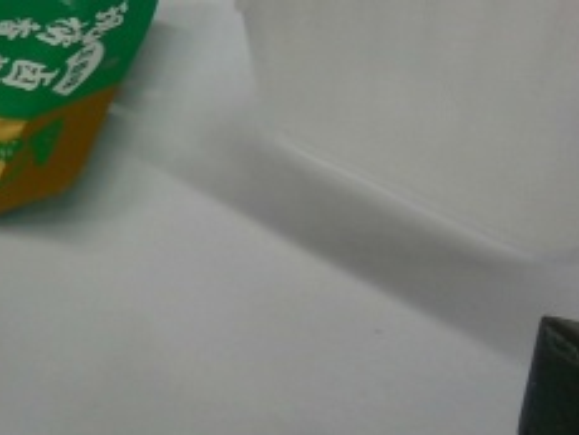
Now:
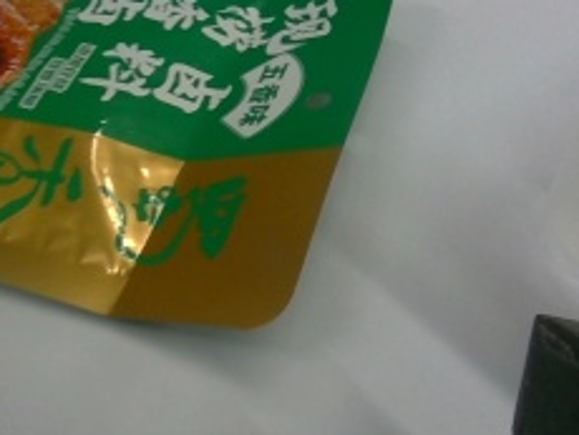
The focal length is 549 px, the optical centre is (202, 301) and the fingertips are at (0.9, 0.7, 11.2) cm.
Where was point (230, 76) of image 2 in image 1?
[58, 62]
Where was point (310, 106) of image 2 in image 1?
[106, 67]
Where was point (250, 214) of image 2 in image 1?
[63, 137]
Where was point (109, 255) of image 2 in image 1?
out of view
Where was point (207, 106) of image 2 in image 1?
[42, 84]
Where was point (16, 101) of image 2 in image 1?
out of view
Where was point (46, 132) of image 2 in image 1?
out of view
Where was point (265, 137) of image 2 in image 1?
[77, 91]
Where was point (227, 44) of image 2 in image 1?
[56, 43]
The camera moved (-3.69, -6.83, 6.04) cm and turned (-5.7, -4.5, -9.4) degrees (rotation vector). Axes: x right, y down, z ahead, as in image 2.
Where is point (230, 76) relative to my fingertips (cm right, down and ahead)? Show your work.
Match in image 1: (58, 62)
Lens distortion: small
Without the rotation = (58, 62) rotated by (5.7, 4.5, 9.4) degrees = (144, -20)
Shift in y = -20 - 76 = -96 px
Pixels from centre = -20 - 301 = -321 px
Depth = (focal length * move down - pixels from centre * move ahead) / shift = (549 * (-6.83) - (-321) * 6.04) / (-96) = (-3749.67 - (-1938.84)) / (-96) = -1810.83 / (-96) = 18.9 cm
Right of the camera = (x - centre x) * depth / focal length = (230 - 202) * 18.9 / 549 = 1.0 cm
Down from the camera = (y - centre y) * depth / focal length = (76 - 301) * 18.9 / 549 = -7.7 cm
From the fingertips = (right, down, depth) - fingertips = (1.0, -7.7, 18.9) - (0.9, 0.7, 11.2) = (0.1, -8.4, 7.7) cm
Between the fingers? no
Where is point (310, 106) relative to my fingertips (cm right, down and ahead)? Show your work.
Match in image 1: (106, 67)
Lens distortion: small
Without the rotation = (106, 67) rotated by (5.7, 4.5, 9.4) degrees = (192, -8)
Shift in x = 192 - 310 = -118 px
Pixels from centre = 192 - 202 = -10 px
Depth = (focal length * move right - pixels from centre * move ahead) / shift = (549 * (-3.69) - (-10) * 6.04) / (-118) = (-2025.81 - (-60.4)) / (-118) = -1965.41 / (-118) = 16.7 cm
Right of the camera = (x - centre x) * depth / focal length = (310 - 202) * 16.7 / 549 = 3.3 cm
Down from the camera = (y - centre y) * depth / focal length = (106 - 301) * 16.7 / 549 = -5.9 cm
From the fingertips = (right, down, depth) - fingertips = (3.3, -5.9, 16.7) - (0.9, 0.7, 11.2) = (2.4, -6.6, 5.5) cm
Between the fingers? no
